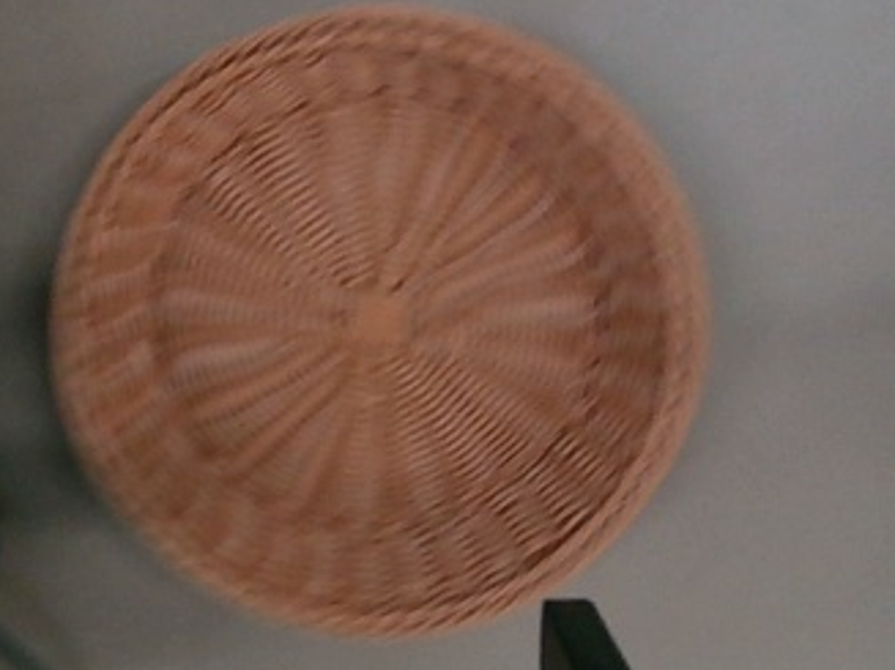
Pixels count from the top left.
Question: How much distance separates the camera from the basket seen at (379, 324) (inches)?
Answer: about 20.4 inches

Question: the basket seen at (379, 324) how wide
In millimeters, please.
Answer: about 292 millimeters

